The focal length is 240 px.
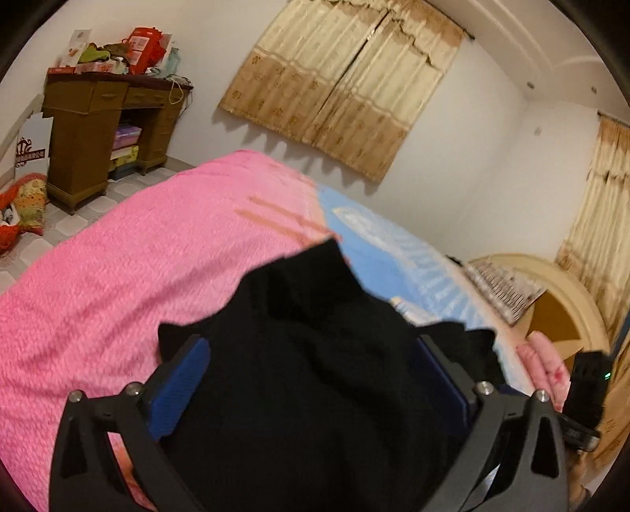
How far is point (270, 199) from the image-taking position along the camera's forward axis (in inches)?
21.46

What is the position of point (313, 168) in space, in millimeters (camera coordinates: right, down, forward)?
(50, -766, 1764)

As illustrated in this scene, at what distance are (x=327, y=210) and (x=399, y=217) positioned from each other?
149.6 centimetres

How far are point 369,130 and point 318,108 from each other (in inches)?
16.37

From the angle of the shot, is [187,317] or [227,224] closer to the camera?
[187,317]

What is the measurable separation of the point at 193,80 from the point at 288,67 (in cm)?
76.2

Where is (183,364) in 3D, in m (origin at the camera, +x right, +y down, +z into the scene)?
(-0.051, 0.040, 0.083)

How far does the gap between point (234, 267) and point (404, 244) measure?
772 millimetres

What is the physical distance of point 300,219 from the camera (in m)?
0.531

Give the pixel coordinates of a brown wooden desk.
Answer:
(84, 130)

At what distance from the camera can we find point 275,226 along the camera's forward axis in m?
0.438

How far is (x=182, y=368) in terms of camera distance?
3.23 inches

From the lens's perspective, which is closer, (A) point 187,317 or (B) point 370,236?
(A) point 187,317

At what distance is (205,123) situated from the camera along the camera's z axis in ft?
5.020

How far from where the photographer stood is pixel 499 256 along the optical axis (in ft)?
4.238

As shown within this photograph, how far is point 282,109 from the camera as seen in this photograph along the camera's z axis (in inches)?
57.84

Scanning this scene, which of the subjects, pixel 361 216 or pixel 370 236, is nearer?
pixel 370 236

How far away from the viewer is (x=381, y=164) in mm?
1687
